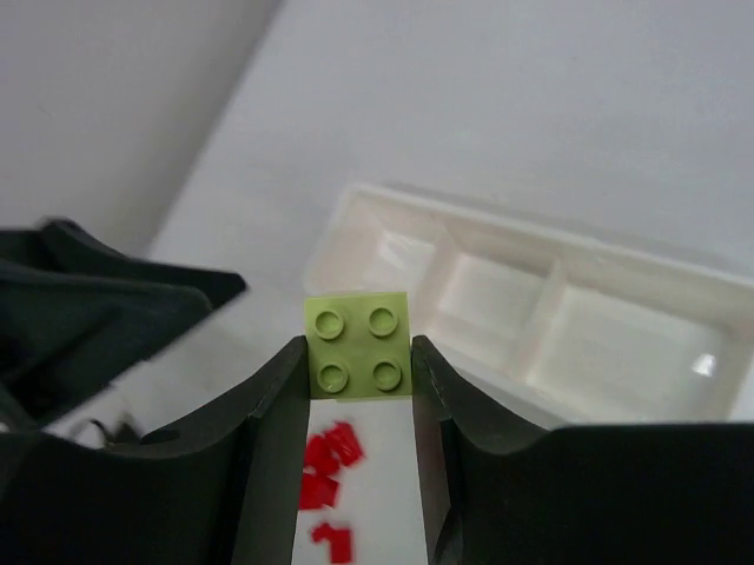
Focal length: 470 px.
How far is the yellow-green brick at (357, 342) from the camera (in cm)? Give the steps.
Physical span ≈ 3.1 cm
Edge pixels: (355, 294), (360, 398)
Span in the image = √((360 − 355)² + (398 − 294)²) = 104 px
Distance from the camera = focal length × physical span / span in the image = 470 × 3.1 / 104 = 14.0 cm
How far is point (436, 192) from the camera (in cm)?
40.6
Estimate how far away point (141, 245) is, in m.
0.675
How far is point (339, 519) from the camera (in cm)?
35.5
